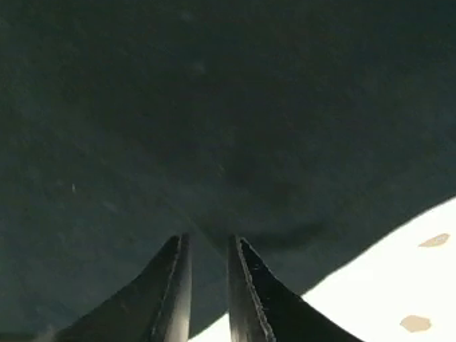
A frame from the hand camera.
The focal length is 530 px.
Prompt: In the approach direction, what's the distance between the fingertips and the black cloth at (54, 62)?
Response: 1.2in

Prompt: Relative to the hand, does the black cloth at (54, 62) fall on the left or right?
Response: left

